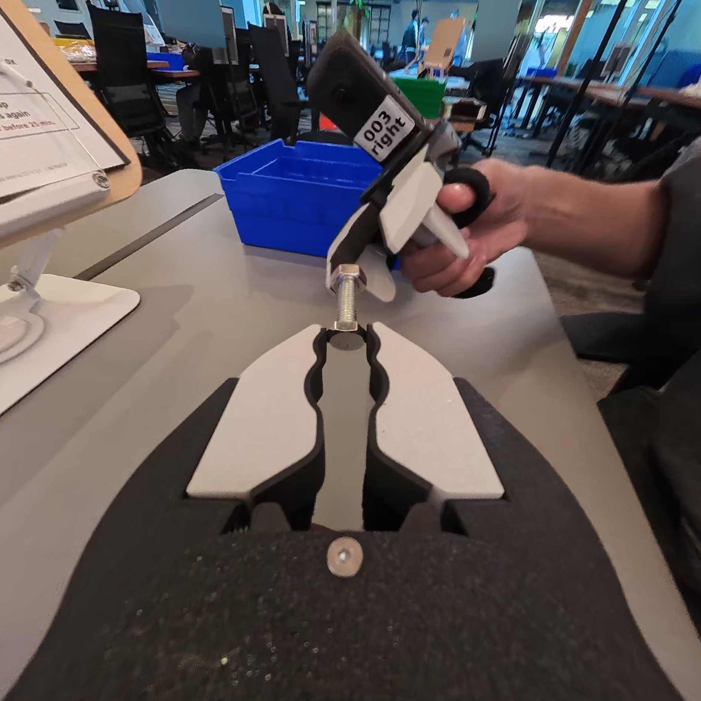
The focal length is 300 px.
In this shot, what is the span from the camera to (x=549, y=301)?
0.390 meters

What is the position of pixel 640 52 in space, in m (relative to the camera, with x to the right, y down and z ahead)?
(3.791, -3.898, 3.881)

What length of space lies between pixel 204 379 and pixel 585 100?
4358 millimetres

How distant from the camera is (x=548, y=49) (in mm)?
4482

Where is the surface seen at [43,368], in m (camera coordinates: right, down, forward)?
(-0.275, 0.016, 0.267)

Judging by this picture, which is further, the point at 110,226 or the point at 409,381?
the point at 110,226

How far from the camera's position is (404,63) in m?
3.904

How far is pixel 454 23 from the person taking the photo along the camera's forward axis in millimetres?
1818

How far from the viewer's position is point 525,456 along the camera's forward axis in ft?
0.229

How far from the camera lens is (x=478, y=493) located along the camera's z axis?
0.062m

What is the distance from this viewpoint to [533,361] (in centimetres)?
31.1

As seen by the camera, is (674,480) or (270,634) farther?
(674,480)

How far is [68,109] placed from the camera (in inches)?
9.92

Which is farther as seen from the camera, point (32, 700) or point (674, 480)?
point (674, 480)

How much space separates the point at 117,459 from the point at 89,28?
7.009 metres

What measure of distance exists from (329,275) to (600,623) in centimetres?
16.3

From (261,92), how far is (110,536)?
5045mm

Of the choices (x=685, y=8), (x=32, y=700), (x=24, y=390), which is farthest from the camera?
(x=685, y=8)

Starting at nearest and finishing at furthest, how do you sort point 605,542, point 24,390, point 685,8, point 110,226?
point 605,542 → point 24,390 → point 110,226 → point 685,8

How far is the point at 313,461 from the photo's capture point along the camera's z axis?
70 millimetres

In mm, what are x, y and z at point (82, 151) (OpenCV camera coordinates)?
(-228, -169, 253)

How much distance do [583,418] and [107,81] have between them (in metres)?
3.163

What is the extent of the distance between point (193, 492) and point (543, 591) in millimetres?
65
